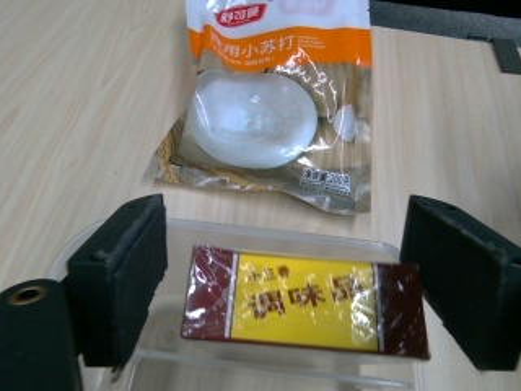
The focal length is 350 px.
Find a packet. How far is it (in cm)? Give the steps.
Position in the image: (269, 134)
Endpoints: (188, 107), (368, 107)
Span in pixels = 368 - 188 = 180 px
Actual span ≈ 12.9 cm
Distance = focal length * actual span / span in pixels = 350 * 12.9 / 180 = 25.1 cm
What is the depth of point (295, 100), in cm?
25.2
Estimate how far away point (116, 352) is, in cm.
7.1
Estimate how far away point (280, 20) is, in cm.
28.4
